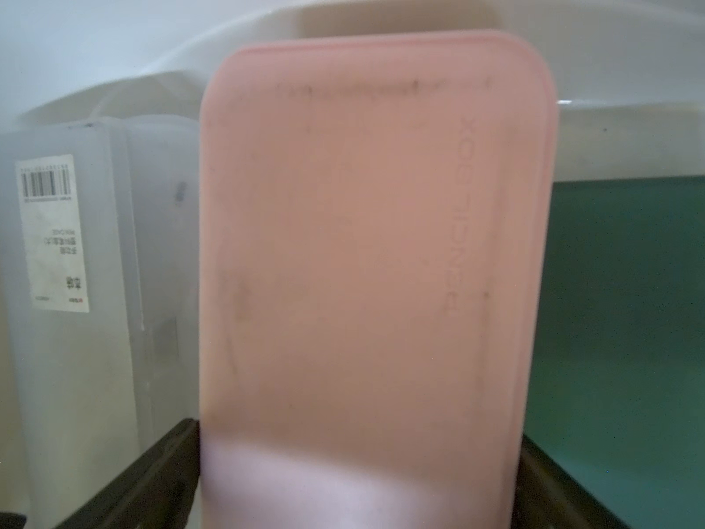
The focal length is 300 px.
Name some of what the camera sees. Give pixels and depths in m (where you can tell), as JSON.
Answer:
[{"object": "translucent pencil case", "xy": [91, 356], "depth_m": 0.118}, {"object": "pink pencil case", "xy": [366, 229]}]

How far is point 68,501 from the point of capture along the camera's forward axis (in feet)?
0.424

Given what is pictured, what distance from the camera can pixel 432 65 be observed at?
7.1 centimetres

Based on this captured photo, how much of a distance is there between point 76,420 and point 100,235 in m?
0.079

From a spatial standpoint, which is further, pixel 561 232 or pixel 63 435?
pixel 63 435

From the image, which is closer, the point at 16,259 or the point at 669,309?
the point at 669,309

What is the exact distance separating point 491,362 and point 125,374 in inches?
5.34

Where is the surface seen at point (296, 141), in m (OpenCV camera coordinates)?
(-0.014, -0.030, 0.076)

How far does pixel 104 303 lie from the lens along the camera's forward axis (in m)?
0.114

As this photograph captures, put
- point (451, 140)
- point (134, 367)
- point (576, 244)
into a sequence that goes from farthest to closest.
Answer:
point (134, 367) → point (576, 244) → point (451, 140)

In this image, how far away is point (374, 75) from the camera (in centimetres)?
7.2

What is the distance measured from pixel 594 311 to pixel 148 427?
168mm

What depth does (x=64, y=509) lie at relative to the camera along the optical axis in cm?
13.0

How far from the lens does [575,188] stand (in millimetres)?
92

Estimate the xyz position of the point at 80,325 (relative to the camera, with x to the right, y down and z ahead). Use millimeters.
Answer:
(-113, 24, 117)

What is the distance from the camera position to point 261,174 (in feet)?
0.256

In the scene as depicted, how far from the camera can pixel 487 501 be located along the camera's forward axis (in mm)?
79
